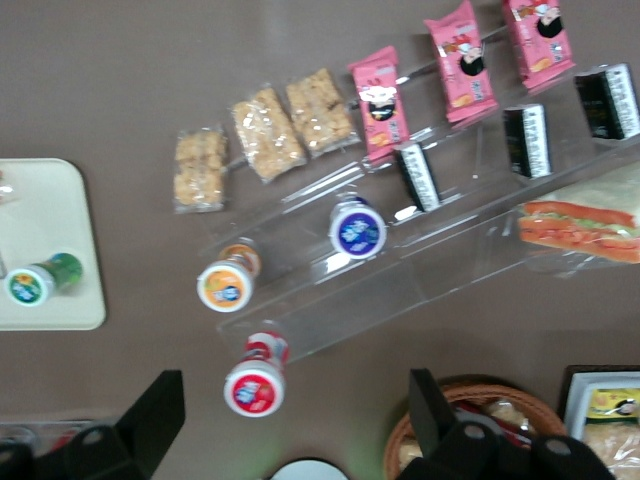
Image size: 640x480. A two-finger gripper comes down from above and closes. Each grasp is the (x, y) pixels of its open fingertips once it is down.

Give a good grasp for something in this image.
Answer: [[392, 184], [435, 166]]

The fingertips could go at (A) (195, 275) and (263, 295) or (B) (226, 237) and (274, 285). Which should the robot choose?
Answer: A

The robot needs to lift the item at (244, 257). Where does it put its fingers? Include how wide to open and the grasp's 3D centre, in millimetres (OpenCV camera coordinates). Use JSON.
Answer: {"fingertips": [[202, 259], [260, 297]], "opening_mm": 78, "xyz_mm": [-105, 44, 438]}

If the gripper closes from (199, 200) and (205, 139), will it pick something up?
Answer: No

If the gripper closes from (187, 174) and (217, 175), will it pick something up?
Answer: No

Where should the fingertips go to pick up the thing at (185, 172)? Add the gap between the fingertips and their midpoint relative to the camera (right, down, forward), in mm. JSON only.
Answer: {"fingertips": [[172, 170], [232, 169]], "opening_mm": 83, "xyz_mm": [-166, -96, 523]}

